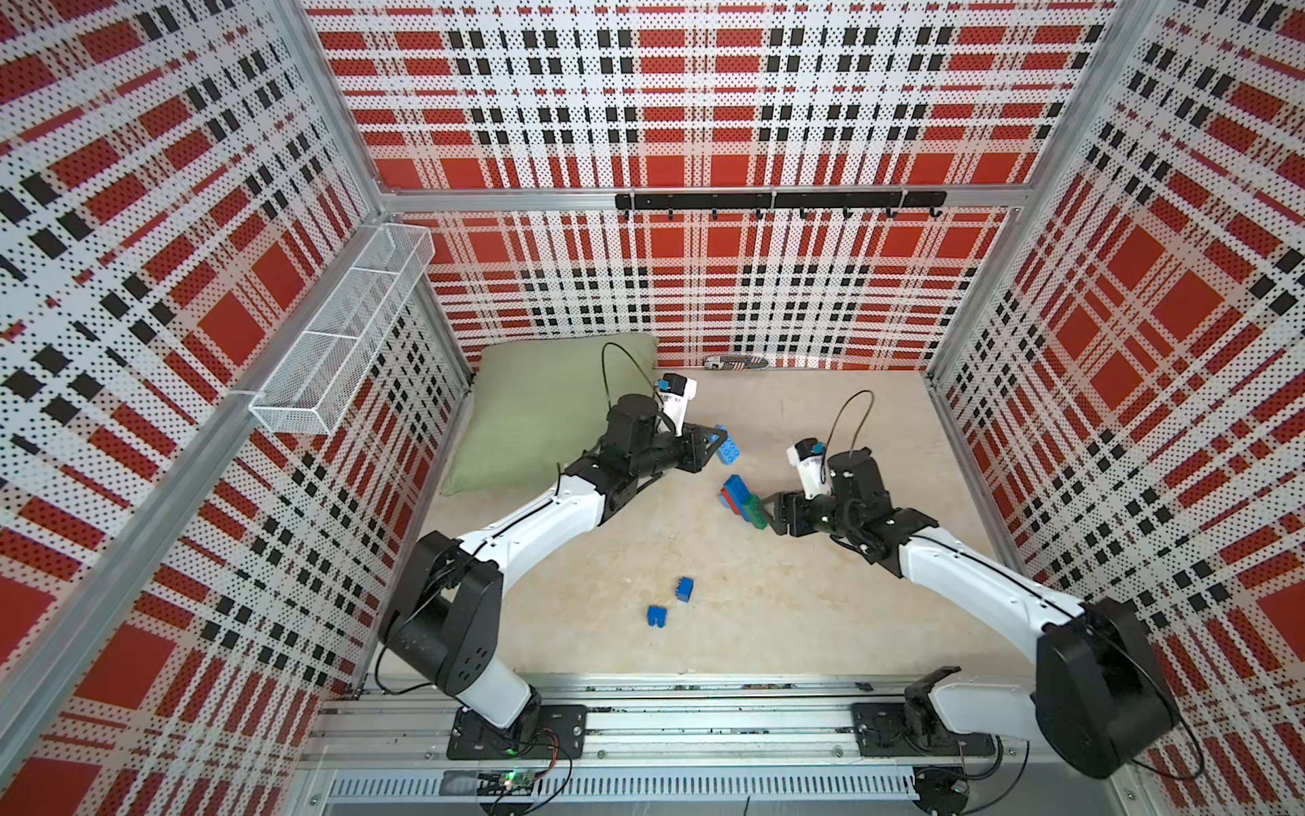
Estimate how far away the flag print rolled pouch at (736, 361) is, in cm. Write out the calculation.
Edges: (704, 361), (767, 361)
True size ≈ 15.6 cm
Apparent size = 767 - 704 = 63 px
Focal length ≈ 500 px
Distance from the camera = focal length · true size / apparent size = 500 · 15.6 / 63 = 123.8 cm
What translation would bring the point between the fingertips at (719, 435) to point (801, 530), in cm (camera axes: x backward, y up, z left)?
6.4, -14.4, -12.2
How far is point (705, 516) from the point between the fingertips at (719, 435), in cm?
23.3
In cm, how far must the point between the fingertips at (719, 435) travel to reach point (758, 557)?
26.7
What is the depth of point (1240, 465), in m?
0.595
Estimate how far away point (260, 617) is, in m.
0.668
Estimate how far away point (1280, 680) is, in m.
0.561
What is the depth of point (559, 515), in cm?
55.6
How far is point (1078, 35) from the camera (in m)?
0.745
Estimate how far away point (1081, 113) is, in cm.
79.7
